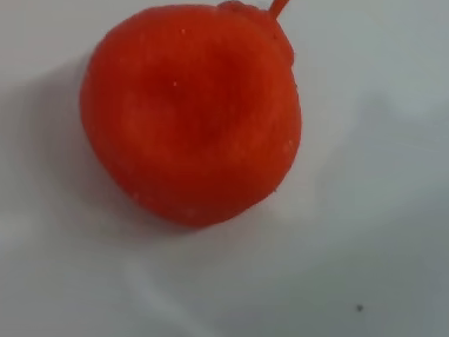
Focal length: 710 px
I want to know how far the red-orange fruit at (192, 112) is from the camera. The depth is 25.1 centimetres.
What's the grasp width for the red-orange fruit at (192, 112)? Something like 7.9 centimetres.
